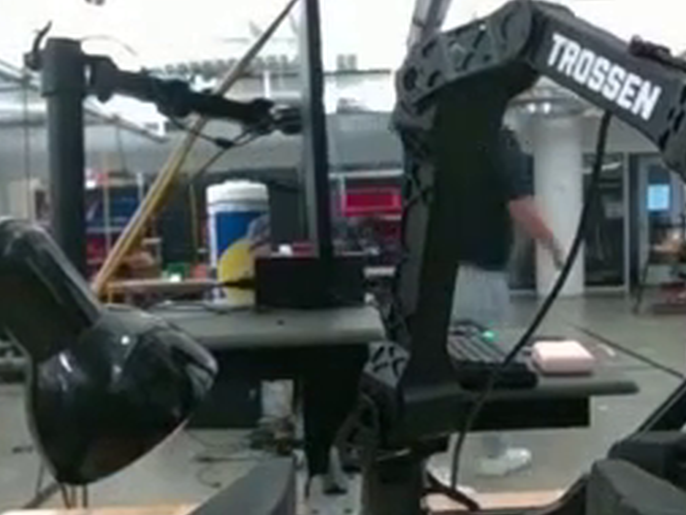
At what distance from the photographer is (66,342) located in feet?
1.707

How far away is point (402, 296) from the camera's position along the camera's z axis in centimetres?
68.2

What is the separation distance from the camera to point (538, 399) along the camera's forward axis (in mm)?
1088

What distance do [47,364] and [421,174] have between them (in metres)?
0.297

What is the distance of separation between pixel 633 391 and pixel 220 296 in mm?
715

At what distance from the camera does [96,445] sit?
1.703 ft

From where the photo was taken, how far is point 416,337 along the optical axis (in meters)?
0.678

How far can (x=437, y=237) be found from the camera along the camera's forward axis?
26.25 inches

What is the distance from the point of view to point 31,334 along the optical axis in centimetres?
51.4

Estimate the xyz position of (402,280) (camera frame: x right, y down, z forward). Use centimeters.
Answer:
(4.6, 1.9, 68.1)

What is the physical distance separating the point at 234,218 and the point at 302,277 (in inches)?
9.97

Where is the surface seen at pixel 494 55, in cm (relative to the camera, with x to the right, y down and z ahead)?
(10.2, -13.3, 59.9)

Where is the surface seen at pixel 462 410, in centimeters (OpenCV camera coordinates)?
(9.9, 12.8, 71.9)

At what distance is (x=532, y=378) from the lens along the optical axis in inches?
42.79

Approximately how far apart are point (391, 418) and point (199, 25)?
4.140 metres

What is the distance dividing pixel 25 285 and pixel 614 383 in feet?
2.677

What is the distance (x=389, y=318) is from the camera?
0.696 meters

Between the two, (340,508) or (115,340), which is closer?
(115,340)

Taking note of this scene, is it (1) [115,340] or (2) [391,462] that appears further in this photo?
(2) [391,462]

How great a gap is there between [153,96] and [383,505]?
763 mm
